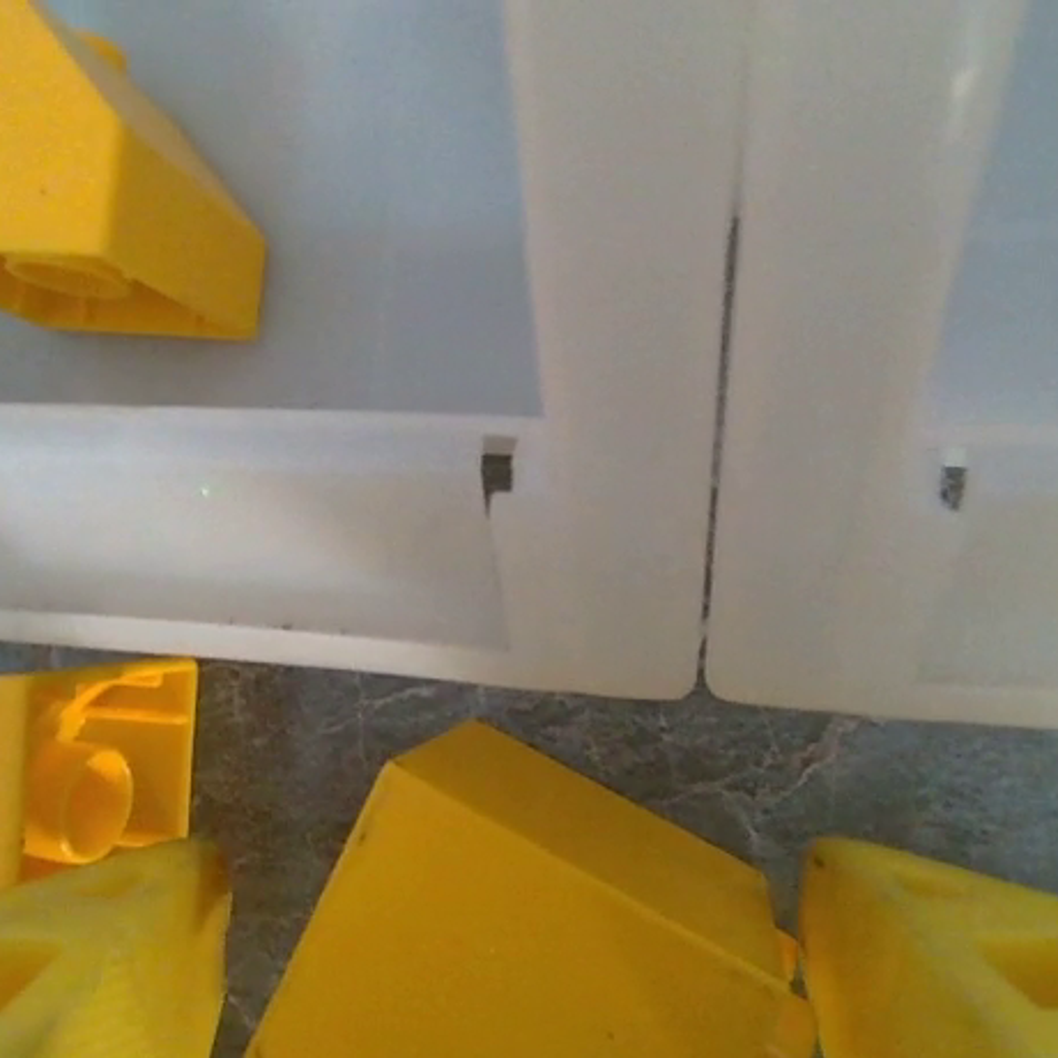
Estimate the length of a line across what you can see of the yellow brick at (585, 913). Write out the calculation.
True span ≈ 4.4 cm
Edge pixels: (313, 913), (771, 913)
Span in pixels = 771 - 313 = 458 px
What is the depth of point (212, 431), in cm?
6.8
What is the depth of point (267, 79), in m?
0.117
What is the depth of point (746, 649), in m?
0.067
